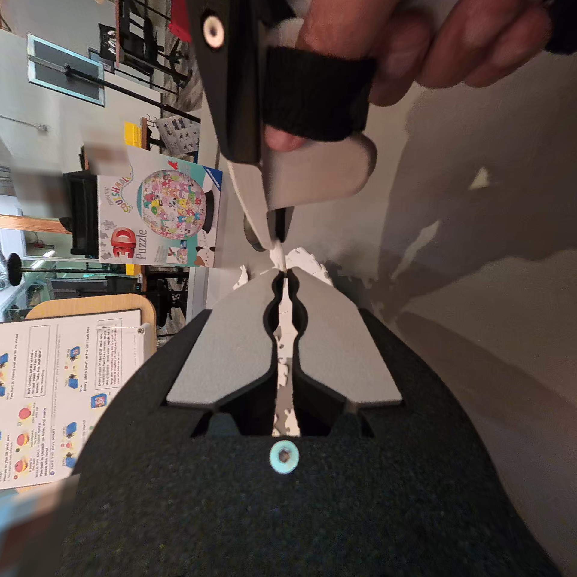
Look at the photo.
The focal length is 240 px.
<question>Give the 3D distance separating the puzzle box at (159, 218) and the point at (128, 530). Give it in cm.</question>
<answer>about 47.3 centimetres</answer>
<question>Tell me the distance from the viewpoint to the point at (181, 241). Give it in cm.</question>
<answer>about 46.3 centimetres</answer>
<question>Tell me how far into the scene the wooden board at (149, 314) sits, measured from the camera. Give it in cm.</question>
<answer>about 47.5 centimetres</answer>
<question>From the camera's point of view, is the point at (128, 530) or the point at (178, 173) farther away?</question>
<answer>the point at (178, 173)</answer>
<question>Which is closer to the camera if you compare the point at (38, 106) and the puzzle box at (159, 218)?</question>
<answer>the puzzle box at (159, 218)</answer>
<question>In the actual world, the wooden board at (149, 314) is how far from the point at (82, 34)? Give it in cm.</question>
<answer>about 751.3 centimetres</answer>
<question>Along the viewing direction, how far away is the point at (278, 400)? Give it in cm.</question>
<answer>about 30.2 centimetres</answer>
